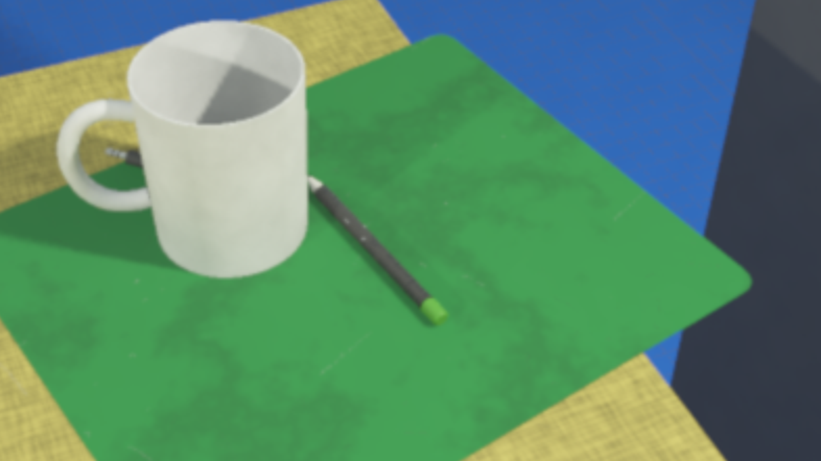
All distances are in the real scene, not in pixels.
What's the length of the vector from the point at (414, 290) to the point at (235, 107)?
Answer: 14 centimetres
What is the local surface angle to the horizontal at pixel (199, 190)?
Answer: 88 degrees
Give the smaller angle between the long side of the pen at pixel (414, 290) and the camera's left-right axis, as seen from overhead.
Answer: 56 degrees
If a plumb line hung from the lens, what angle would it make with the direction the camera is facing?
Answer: 46 degrees
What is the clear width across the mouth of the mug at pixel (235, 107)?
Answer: 8 centimetres
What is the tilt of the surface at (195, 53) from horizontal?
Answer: 89 degrees
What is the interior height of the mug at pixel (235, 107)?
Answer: 10 centimetres
